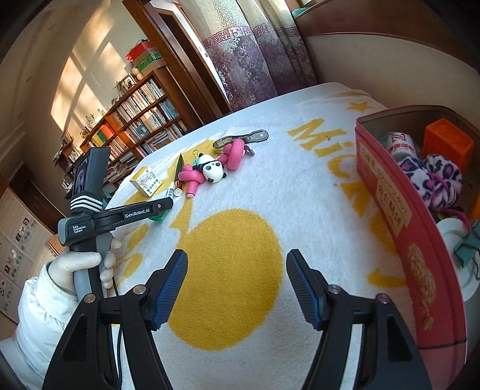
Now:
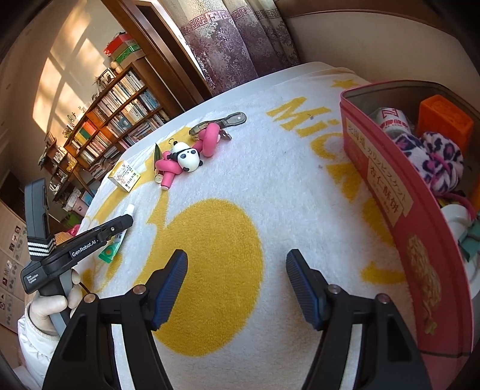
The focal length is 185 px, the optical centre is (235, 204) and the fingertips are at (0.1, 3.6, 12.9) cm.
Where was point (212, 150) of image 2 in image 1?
[237, 164]
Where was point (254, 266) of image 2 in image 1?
[274, 269]
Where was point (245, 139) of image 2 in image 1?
[267, 156]
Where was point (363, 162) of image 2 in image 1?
[373, 181]
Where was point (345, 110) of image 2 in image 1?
[358, 135]
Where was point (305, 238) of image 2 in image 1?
[320, 246]
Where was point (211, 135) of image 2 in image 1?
[237, 150]
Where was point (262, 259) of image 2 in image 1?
[282, 263]
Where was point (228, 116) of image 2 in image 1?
[251, 133]
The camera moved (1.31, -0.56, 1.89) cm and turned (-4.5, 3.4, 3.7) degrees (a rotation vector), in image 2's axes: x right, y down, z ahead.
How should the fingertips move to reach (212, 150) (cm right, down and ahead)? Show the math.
Same point in image 1: (237, 164)
Lens distortion: small
With the camera's turn undone = (237, 164) rotated by (4.5, -3.4, -3.7) degrees = (223, 149)
Shift in x = 223 - 212 = 11 px
Pixels from centre = 223 - 235 = -12 px
Depth = (focal length · move right - pixels from centre · move ahead) / shift = (185 · 1.31 - (-12) · 1.89) / 11 = (242.35 - (-22.68)) / 11 = 265.03 / 11 = 24.1 cm
Right of the camera ≈ -3.1 cm
Down from the camera ≈ -7.4 cm
Offset = (right, down, depth) - fingertips = (-3.1, -7.4, 24.1) - (0.1, 3.6, 12.9) = (-3.2, -11.0, 11.2) cm
Between the fingers? no
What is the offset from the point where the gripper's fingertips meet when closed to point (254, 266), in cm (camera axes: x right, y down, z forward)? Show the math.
Same point in image 1: (274, 269)
Lens distortion: too large to triangulate
Estimated depth ≈ 13.3 cm
Right of the camera = (x - centre x) · depth / focal length = (254 - 235) · 13.3 / 185 = 1.4 cm
Down from the camera = (y - centre y) · depth / focal length = (266 - 204) · 13.3 / 185 = 4.5 cm
Offset = (right, down, depth) - fingertips = (1.4, 4.5, 13.3) - (0.1, 3.6, 12.9) = (1.3, 0.9, 0.4) cm
Between the fingers? maybe
